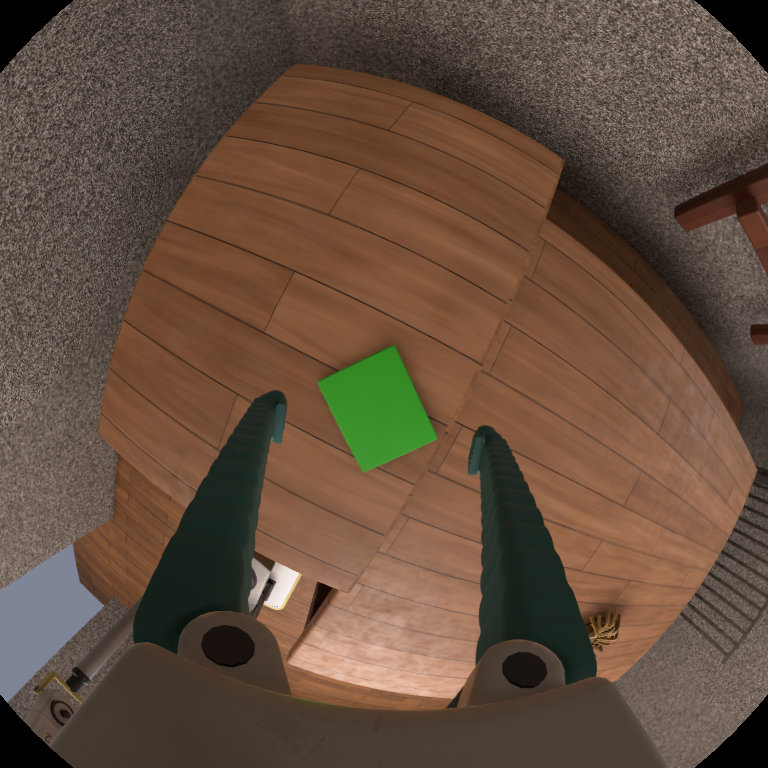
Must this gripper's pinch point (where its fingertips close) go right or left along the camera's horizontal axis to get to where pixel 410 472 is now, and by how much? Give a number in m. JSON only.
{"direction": "right", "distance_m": 0.048}

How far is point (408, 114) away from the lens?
1.347ft

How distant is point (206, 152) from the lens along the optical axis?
0.96 metres

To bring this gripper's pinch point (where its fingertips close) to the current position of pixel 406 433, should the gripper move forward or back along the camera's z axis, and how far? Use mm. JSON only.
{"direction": "forward", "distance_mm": 149}

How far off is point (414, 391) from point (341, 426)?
12.3 centimetres

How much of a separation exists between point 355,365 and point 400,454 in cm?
15.3

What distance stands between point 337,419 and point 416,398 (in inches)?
4.87

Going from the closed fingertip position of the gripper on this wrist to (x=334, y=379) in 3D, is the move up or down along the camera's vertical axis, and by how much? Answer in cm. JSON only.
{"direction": "up", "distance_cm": 5.5}

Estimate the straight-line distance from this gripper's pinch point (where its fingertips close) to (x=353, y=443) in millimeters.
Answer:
161

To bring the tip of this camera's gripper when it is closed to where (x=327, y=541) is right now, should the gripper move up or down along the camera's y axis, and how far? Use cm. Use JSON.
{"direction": "down", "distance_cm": 23.1}

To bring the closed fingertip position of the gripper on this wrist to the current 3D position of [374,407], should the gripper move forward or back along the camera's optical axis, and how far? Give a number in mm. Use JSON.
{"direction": "forward", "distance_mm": 146}

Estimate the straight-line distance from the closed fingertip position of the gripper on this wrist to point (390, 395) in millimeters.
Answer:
149

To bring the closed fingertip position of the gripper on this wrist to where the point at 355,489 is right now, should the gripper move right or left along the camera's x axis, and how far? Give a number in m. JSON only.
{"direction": "left", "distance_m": 0.041}

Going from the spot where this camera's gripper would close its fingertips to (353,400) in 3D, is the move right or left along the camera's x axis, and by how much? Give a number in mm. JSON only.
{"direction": "left", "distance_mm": 41}

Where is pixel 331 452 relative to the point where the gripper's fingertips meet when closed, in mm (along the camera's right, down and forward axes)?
(-78, 60, 159)

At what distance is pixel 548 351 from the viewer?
54.9cm

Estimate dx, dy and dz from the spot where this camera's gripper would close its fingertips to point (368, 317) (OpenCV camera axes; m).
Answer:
(-0.018, -0.149, 0.143)

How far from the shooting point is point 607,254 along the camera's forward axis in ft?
4.12

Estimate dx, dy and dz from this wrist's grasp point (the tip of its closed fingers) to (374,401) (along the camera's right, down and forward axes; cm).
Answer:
(-0.9, -2.2, 14.5)

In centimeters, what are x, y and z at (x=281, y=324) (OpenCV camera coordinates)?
(-16.1, -9.3, 44.2)
